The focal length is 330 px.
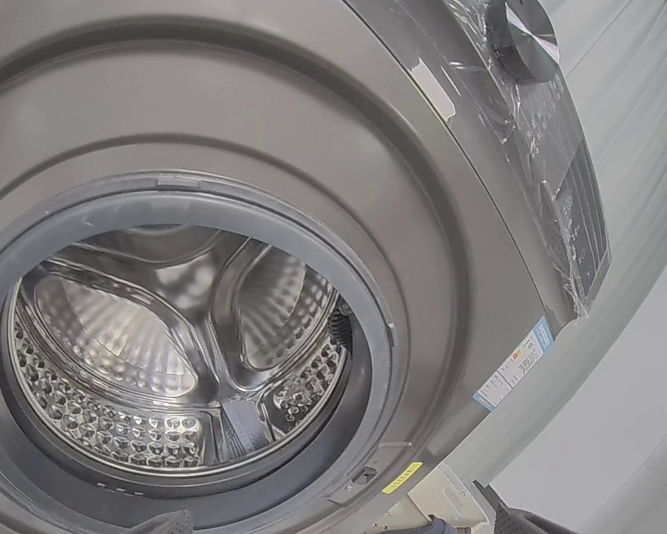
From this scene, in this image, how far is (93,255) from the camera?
1.270 feet

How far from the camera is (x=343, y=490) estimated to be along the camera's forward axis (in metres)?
0.29

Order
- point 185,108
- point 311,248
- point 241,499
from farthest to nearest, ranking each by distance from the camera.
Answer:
1. point 241,499
2. point 311,248
3. point 185,108

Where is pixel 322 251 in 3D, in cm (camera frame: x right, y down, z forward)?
(-0.6, -0.9, 18.6)

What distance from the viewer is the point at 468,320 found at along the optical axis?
0.827 feet

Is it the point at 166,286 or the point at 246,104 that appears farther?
the point at 166,286

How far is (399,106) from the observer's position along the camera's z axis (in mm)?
167

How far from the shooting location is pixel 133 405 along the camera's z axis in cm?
43.0

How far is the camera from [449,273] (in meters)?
0.23

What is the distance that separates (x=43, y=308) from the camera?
1.185ft

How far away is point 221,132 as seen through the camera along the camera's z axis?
6.01 inches

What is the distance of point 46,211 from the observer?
0.408ft

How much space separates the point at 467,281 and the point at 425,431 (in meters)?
0.16

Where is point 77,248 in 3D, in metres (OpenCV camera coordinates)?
(-0.339, -0.042, 0.376)

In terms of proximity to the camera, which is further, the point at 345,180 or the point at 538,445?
the point at 538,445

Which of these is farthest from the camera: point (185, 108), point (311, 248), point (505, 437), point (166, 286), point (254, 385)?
point (505, 437)

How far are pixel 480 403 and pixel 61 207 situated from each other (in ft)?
1.24

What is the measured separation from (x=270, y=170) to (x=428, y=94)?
0.304 ft

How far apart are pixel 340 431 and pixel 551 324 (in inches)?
9.91

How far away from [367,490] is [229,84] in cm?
37.3

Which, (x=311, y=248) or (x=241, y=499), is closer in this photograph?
(x=311, y=248)

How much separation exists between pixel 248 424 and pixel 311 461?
22.6 cm

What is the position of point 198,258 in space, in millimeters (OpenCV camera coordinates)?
(-182, -16, 432)
